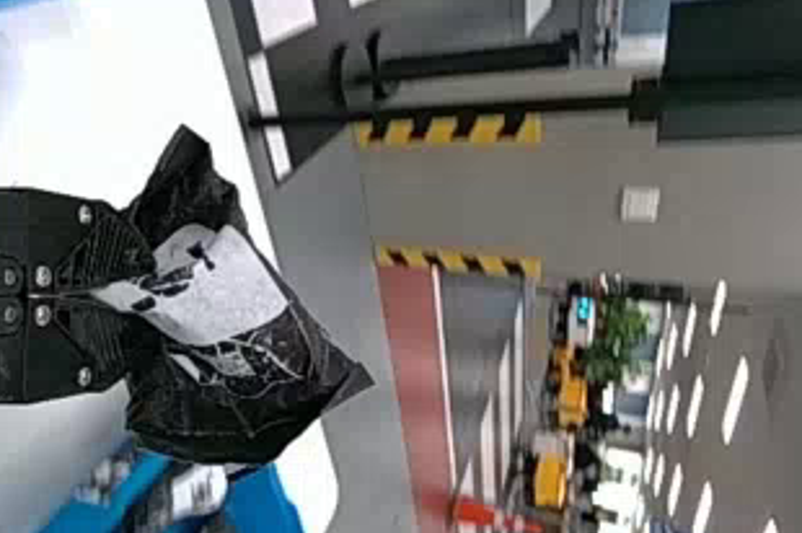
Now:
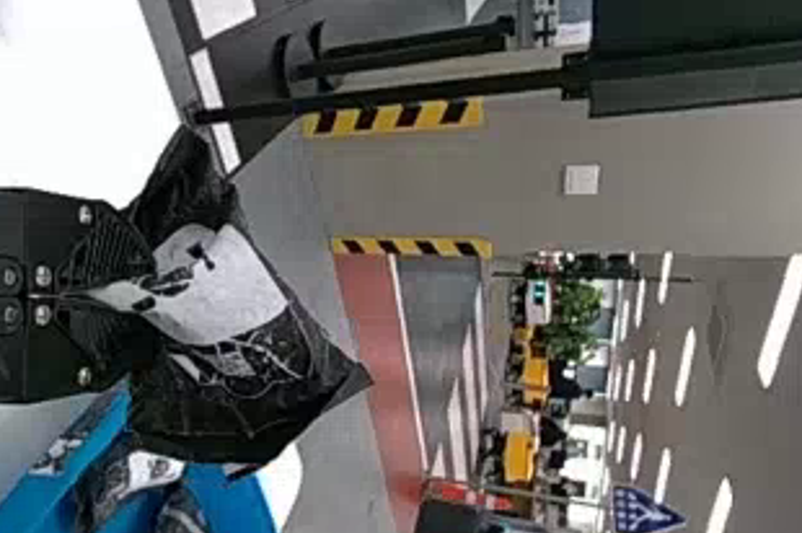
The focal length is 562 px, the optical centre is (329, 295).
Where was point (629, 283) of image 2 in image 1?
[679, 309]
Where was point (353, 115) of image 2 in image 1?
[406, 124]
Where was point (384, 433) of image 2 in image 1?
[414, 446]
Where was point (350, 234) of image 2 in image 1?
[396, 246]
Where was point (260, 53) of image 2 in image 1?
[317, 59]
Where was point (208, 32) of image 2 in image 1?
[267, 35]
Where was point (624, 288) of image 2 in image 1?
[673, 314]
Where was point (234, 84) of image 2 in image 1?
[289, 89]
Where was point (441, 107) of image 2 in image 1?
[497, 121]
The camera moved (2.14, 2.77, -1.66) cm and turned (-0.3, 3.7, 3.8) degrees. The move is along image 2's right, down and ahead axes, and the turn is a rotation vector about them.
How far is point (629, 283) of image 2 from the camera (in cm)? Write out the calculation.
Match in image 1: (679, 309)
Lens distortion: small
Without the rotation = (679, 309) rotated by (0.3, -3.7, -3.8) degrees = (631, 284)
Disparity in x = 631 - 629 = 2 px, too small to triangulate
Depth by eye ≈ 783.7 cm
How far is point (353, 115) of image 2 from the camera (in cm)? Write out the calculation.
Match in image 1: (406, 124)
Lens distortion: small
Without the rotation = (406, 124) rotated by (0.3, -3.7, -3.8) degrees = (358, 118)
Disparity in x = 358 - 353 = 5 px, too small to triangulate
Depth by eye ≈ 243.4 cm
